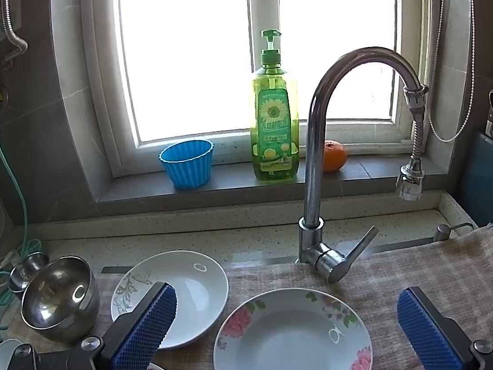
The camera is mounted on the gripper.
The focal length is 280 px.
Suppose the blue cup stays put and the orange @ (334, 156) is blown toward it. Would the orange @ (334, 156) drift to the right in the photo?
A. no B. yes
A

If this photo were rotated 90 degrees clockwise, would the blue cup be above or below the chrome tap?
A. above B. below
A

Using a camera frame where z increases straight out from the lens, is the z value of the orange @ (334, 156) smaller than that of the chrome tap?
A. no B. yes
A

